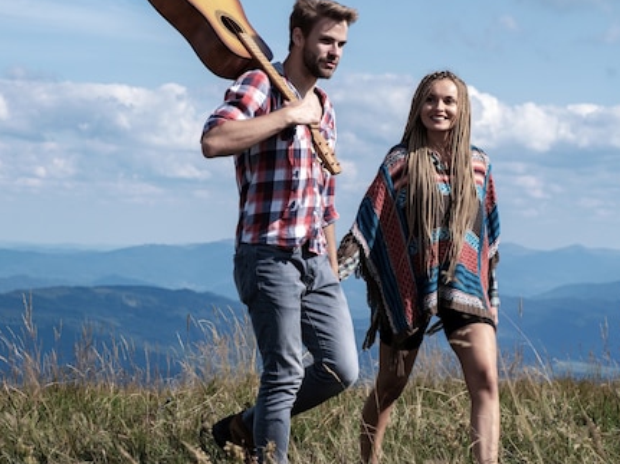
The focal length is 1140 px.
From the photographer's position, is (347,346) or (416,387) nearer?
(347,346)

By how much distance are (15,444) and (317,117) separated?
8.67ft

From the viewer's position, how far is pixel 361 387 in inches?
291

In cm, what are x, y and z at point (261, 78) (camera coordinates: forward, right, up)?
(460, -20, 62)

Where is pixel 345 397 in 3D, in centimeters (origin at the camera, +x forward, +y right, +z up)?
(702, 22, -101)

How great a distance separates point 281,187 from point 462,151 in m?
0.97

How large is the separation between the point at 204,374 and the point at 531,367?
219cm

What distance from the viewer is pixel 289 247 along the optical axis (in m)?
4.54

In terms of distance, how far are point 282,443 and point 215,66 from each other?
1627mm

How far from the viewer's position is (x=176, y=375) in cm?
778

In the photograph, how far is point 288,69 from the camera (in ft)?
15.7

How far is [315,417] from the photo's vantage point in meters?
6.58

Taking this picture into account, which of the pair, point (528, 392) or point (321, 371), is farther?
point (528, 392)

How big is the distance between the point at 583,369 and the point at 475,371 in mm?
3557

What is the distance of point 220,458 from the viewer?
18.4 ft

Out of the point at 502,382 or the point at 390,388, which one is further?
the point at 502,382

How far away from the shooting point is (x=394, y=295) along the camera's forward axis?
16.7ft

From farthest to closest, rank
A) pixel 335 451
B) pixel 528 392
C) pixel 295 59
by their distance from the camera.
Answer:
pixel 528 392 → pixel 335 451 → pixel 295 59

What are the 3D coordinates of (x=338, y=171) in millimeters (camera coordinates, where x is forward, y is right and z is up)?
(4835, 122, 256)

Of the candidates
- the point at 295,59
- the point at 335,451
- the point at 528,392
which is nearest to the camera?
the point at 295,59

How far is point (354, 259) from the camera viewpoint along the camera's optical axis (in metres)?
5.10

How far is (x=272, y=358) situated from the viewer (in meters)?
4.65

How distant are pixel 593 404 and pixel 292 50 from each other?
3257mm
